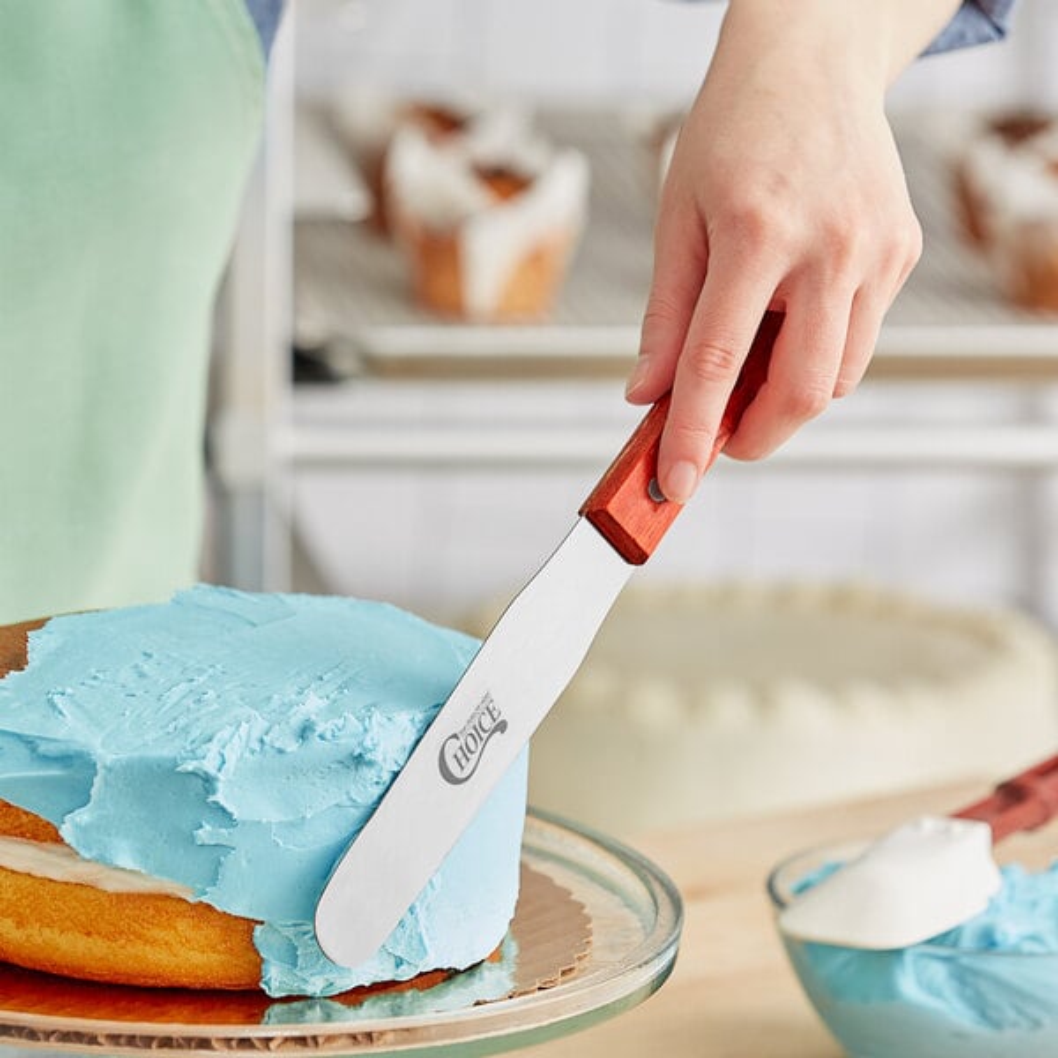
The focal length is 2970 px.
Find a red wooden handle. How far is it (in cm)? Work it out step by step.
Pixel: (639, 462)
Edge pixels: (603, 535), (782, 314)
Apparent size = √((782 − 603)² + (535 − 314)²) = 284 px
Physical size ≈ 8.0 cm
Depth = focal length × physical size / apparent size = 2970 × 8.0 / 284 = 83.7 cm
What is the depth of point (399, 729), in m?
0.813
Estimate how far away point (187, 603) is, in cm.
89.6
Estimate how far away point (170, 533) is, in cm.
123.5
